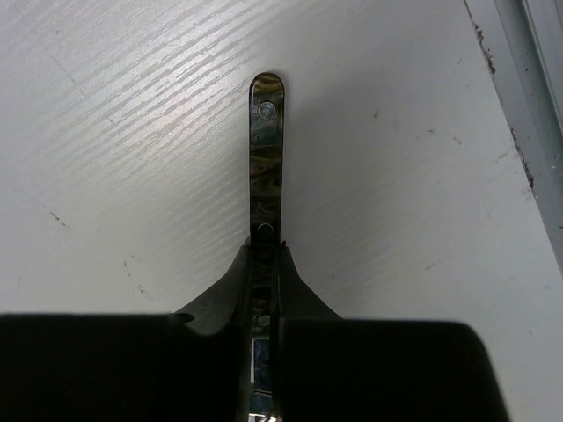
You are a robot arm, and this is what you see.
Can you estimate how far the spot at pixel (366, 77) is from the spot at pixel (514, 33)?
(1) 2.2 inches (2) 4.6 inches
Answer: 1
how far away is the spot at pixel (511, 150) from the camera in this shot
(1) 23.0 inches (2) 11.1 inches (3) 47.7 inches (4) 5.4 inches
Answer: 4
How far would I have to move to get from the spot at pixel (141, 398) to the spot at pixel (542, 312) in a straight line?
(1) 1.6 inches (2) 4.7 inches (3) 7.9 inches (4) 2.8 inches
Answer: 3
